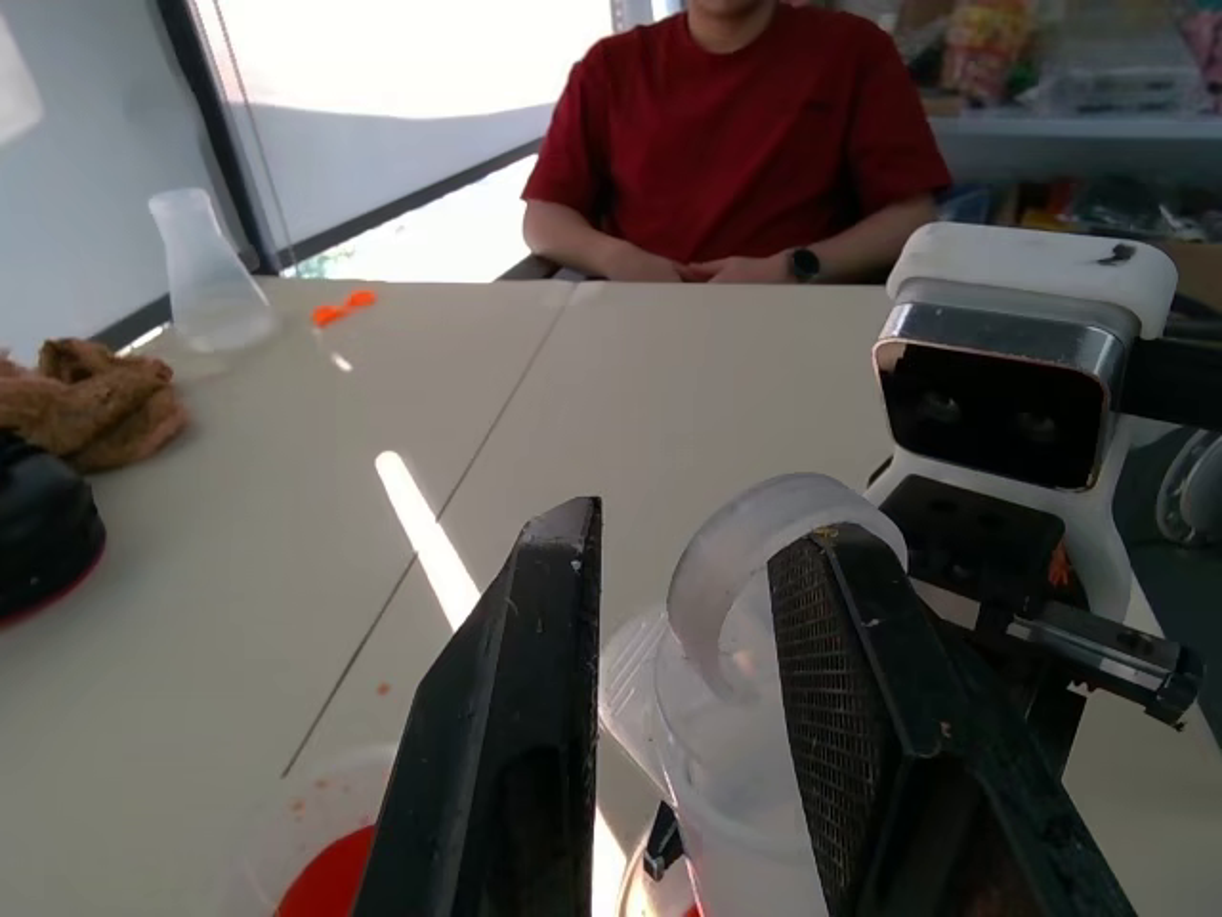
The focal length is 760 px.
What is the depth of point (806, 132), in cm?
94.6
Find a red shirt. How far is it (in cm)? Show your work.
Location: (736, 115)
Edge pixels: (538, 155), (922, 114)
Apparent size = √((922 - 538)² + (155 - 114)²) = 386 px
Real size ≈ 52.8 cm
Depth = focal length × real size / apparent size = 760 × 52.8 / 386 = 104.0 cm
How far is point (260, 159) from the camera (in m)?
1.062
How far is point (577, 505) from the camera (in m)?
0.092
